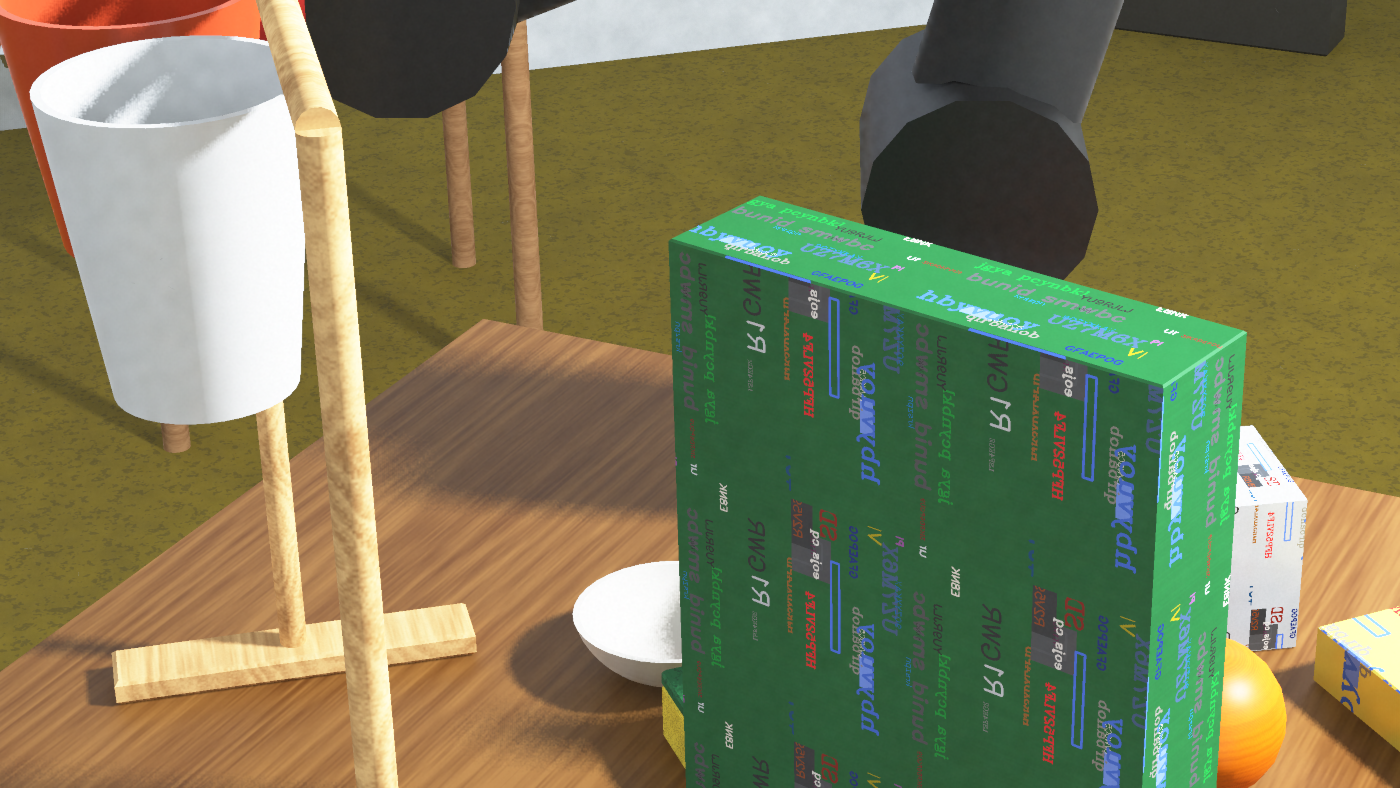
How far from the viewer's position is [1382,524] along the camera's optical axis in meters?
1.338

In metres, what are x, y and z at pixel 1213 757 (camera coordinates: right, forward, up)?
(0.179, 0.964, -0.126)

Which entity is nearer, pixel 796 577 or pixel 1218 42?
pixel 796 577

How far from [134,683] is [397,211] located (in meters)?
2.272

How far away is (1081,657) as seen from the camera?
0.922 metres

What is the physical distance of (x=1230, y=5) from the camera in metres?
3.922

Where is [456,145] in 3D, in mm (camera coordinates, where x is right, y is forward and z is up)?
(-283, 3222, 289)

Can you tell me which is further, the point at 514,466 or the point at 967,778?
the point at 514,466

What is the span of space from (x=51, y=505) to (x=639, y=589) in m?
1.633

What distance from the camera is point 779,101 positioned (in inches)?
148.90

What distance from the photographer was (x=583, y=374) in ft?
4.963

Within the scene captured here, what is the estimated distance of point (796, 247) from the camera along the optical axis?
0.967m

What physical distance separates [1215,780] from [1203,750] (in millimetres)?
20

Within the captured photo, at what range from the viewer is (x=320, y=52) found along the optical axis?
3.991 ft

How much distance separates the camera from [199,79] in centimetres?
83.3

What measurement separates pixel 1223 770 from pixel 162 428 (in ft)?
6.315

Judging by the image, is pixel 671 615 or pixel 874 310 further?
pixel 671 615
